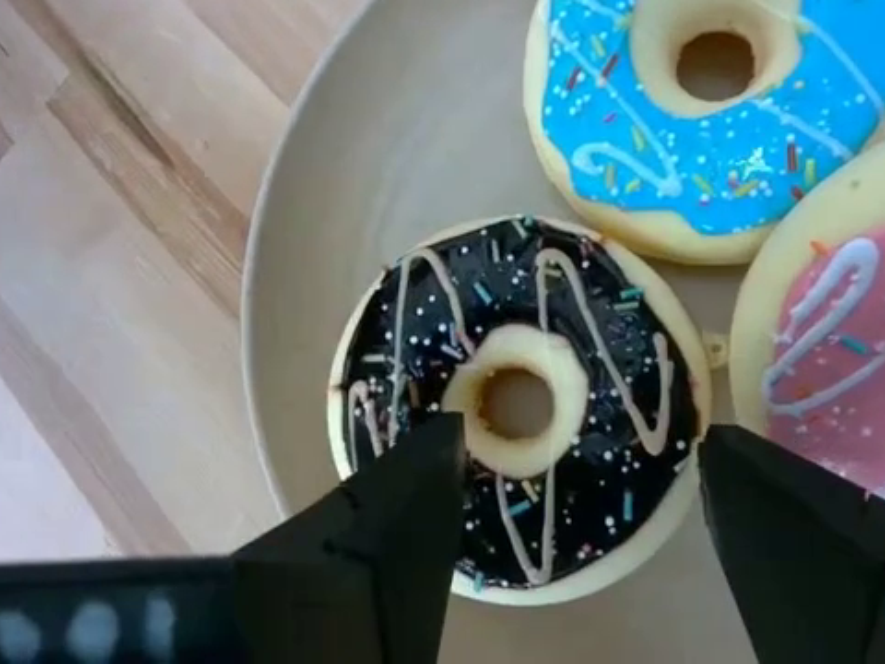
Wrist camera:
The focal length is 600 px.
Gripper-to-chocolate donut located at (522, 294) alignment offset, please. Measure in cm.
1 left, 2 up
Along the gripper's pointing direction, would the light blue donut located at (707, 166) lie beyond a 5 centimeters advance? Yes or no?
No
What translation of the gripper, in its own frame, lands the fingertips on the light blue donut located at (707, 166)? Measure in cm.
2 right, 5 up, 2 forward
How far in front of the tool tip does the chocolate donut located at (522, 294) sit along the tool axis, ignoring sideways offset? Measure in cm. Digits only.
2
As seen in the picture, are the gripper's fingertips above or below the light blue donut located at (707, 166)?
Below
